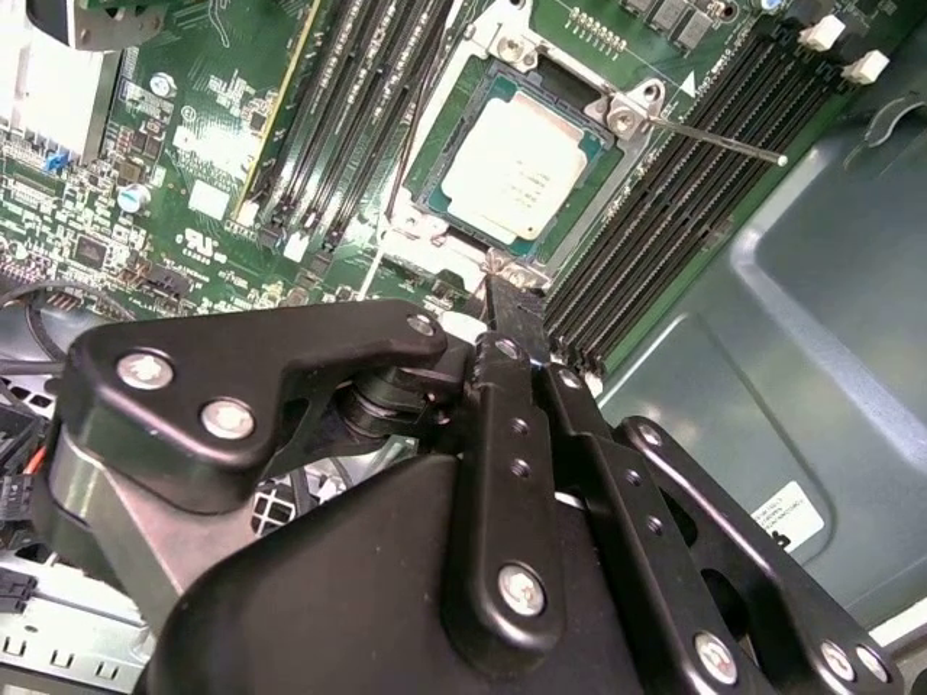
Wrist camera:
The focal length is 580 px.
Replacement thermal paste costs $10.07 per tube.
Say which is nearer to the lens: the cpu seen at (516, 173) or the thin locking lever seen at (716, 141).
the thin locking lever
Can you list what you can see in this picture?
There is a black robotic hand, a green circuit board, a processor in its socket, memory slots, metal levers and a grey metal case.
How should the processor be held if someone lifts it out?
Gently, by its edges
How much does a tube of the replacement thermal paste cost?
A tube of the replacement thermal paste costs $10.07.
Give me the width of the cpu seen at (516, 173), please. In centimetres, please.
~4.2 cm
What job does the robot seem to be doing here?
It seems to be working on the processor socket of a computer motherboard.
